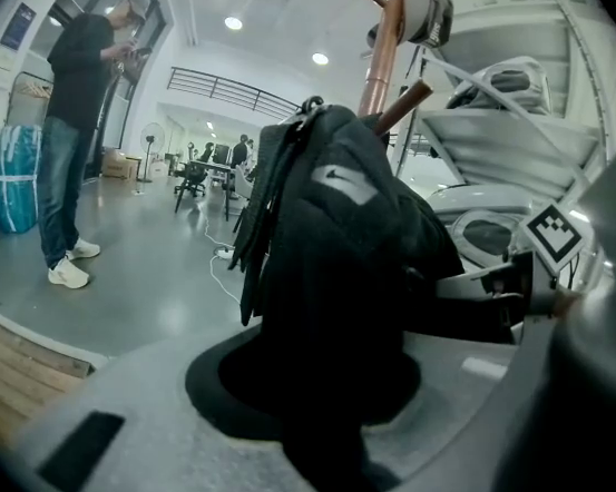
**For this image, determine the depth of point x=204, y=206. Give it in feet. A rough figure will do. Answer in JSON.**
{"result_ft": 8}

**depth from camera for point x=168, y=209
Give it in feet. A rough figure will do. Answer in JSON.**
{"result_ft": 6}

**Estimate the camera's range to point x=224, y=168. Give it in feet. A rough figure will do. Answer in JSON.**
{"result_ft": 7}

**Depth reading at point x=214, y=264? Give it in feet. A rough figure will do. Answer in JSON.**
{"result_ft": 4}

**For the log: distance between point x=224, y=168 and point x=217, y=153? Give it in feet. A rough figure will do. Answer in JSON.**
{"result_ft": 6}

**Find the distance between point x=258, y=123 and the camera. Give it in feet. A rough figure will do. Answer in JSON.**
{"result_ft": 14}

